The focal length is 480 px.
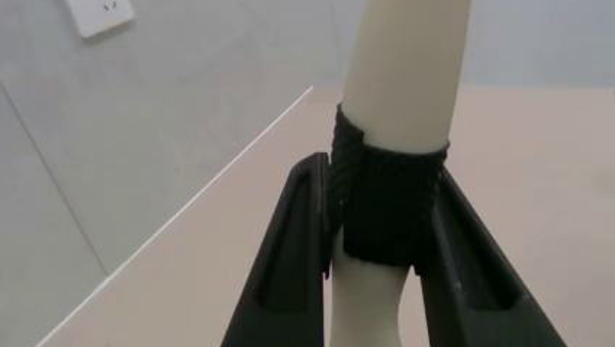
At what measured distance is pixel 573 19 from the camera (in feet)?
6.263

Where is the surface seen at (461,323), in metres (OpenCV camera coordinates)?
(0.023, 0.022, 0.068)

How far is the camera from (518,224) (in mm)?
564

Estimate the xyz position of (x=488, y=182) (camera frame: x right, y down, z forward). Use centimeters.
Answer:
(25.1, 1.2, 64.5)

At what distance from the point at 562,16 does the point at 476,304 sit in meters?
2.206

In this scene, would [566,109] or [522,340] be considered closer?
[522,340]

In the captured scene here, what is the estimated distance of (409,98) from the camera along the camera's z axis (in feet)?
0.246

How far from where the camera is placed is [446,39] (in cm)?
7.2

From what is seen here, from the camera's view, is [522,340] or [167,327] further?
[167,327]

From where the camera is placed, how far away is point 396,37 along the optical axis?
73 mm

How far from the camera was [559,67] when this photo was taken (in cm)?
201.8

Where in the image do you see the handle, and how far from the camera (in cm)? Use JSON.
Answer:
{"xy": [417, 48], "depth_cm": 7.3}

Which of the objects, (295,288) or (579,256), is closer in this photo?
(295,288)

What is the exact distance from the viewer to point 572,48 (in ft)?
6.441

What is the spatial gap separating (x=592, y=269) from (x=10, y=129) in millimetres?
586

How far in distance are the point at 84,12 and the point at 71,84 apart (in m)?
0.072

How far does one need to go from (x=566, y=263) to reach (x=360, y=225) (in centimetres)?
49.9

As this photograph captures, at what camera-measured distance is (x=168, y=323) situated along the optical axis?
1.712ft
